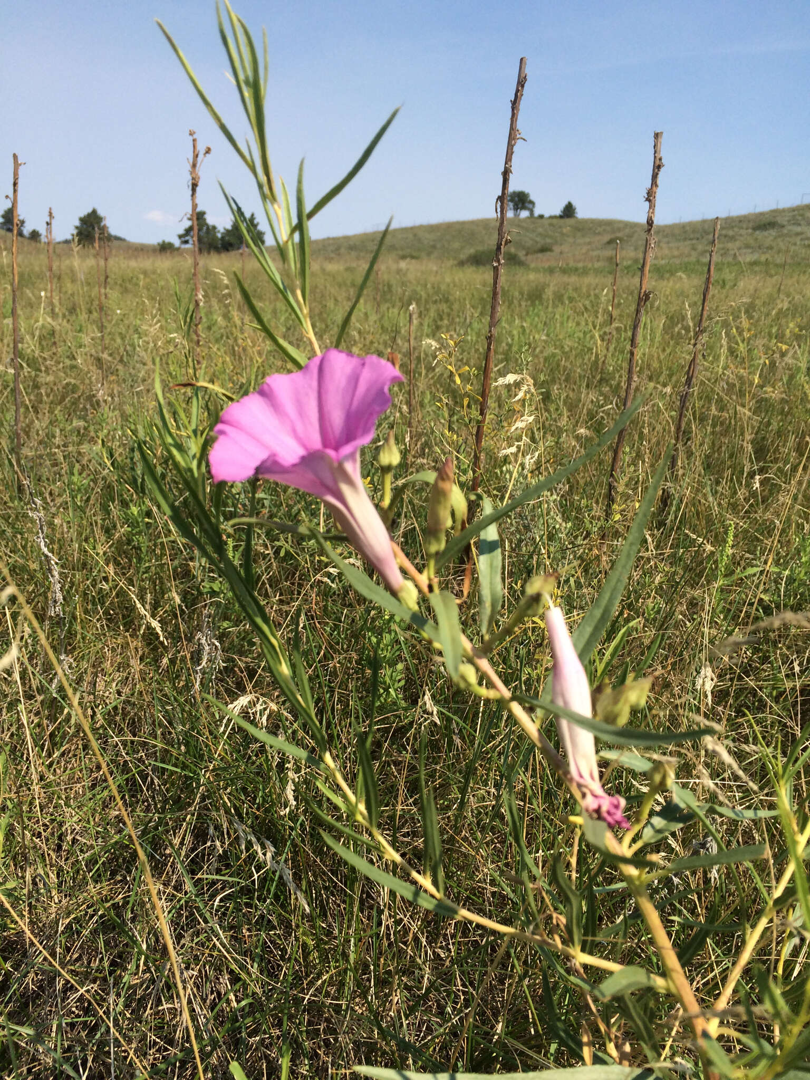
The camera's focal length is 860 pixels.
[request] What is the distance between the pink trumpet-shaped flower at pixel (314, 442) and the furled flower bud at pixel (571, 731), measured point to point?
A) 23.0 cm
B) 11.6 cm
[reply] B
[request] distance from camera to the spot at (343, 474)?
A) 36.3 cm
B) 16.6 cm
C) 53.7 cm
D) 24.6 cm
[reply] D
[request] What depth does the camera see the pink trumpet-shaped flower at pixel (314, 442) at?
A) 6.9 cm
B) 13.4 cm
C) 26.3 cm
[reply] C
